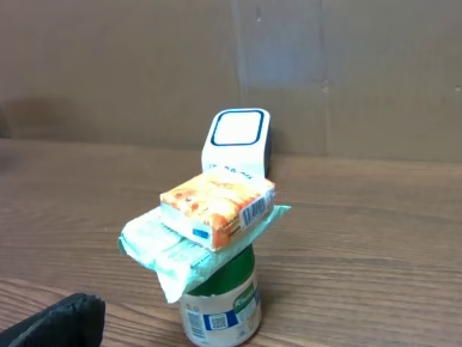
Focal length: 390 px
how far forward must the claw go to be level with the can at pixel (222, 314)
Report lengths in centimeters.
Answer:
Looks like 15.0 centimeters.
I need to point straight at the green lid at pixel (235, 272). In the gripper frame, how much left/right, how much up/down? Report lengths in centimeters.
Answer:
Go 4.1 centimeters to the left and 11.6 centimeters down.
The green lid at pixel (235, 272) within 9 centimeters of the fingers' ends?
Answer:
no
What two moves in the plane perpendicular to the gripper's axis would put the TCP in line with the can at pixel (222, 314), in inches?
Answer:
In the end effector's frame, pointing the fingers straight at the can at pixel (222, 314) calls for a shift of 2.0 inches to the left and 5.8 inches down.
